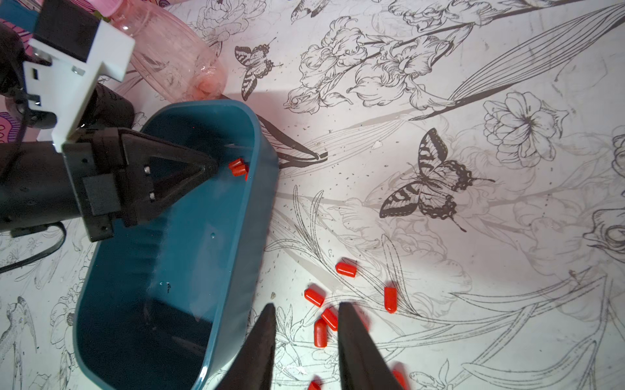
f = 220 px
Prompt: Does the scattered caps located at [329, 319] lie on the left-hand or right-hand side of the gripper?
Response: right

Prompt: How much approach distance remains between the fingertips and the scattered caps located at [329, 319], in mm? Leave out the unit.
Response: 60

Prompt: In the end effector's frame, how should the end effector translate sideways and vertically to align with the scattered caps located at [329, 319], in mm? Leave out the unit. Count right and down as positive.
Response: (19, 88)

